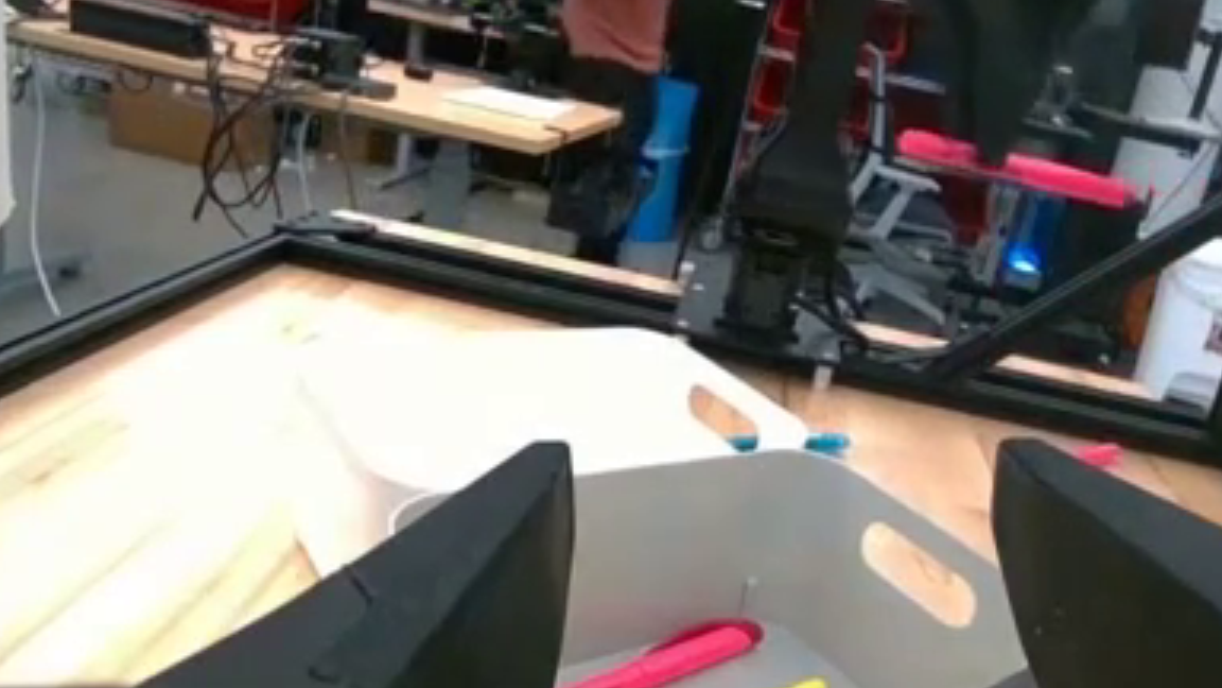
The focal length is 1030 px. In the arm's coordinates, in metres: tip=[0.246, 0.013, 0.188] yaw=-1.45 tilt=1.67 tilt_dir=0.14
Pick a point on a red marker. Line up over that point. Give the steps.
Red marker: at (714, 641)
Going straight down, the gripper lands: below the picture
Gap right in the picture ~ 0.034 m
Gap up in the picture ~ 0.264 m
Picture right, in the arm's axes = (cos(yaw), sin(yaw)) = (cos(-1.45), sin(-1.45)) = (0.121, -0.993)
Picture up, in the arm's axes = (-sin(yaw), cos(yaw)) = (0.993, 0.121)
Move = gap right * picture right + gap up * picture up = 0.034 * (0.121, -0.993) + 0.264 * (0.993, 0.121) = (0.266, -0.002) m
Goal = tip + move = (0.246, 0.013) + (0.266, -0.002) = (0.512, 0.011) m
Distance to move = sqrt(0.266**2 + (-0.002)**2) = 0.266 m
Lined up to begin with (within 0.02 m)? 0.266 >= 0.02, so no
